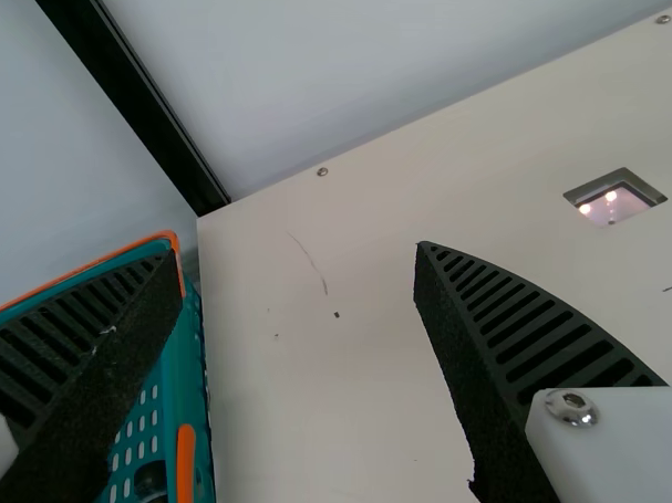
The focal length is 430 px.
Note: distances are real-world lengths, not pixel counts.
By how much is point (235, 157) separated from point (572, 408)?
520 mm

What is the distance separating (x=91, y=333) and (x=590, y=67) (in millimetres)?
576

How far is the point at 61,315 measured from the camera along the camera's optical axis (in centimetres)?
9.2

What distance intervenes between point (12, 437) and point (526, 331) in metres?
0.095

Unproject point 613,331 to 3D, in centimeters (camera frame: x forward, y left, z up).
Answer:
(30.9, -19.8, -5.7)

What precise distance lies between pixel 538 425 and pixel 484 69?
22.54 inches

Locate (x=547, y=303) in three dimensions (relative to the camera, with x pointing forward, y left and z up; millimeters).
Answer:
(98, -48, -12)

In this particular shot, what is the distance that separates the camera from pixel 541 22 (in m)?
0.532

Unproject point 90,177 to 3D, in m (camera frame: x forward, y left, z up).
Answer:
(0.504, 0.292, 0.088)

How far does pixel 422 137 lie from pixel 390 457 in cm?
34.6

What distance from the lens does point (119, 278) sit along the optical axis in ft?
0.355

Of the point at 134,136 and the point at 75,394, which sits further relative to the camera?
the point at 134,136

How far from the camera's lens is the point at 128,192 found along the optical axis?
53.1cm

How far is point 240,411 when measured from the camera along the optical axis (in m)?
0.353

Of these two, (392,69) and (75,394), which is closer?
(75,394)

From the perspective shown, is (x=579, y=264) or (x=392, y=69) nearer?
(x=579, y=264)

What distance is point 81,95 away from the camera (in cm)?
44.4

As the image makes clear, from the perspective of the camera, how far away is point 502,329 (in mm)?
93

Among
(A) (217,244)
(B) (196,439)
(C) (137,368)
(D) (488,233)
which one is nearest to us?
(C) (137,368)

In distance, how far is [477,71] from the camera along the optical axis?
553 millimetres

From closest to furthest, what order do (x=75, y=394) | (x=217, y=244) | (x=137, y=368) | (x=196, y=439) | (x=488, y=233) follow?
(x=75, y=394) → (x=137, y=368) → (x=196, y=439) → (x=488, y=233) → (x=217, y=244)

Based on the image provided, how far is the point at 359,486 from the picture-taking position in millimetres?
293

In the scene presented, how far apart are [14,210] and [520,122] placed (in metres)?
0.595
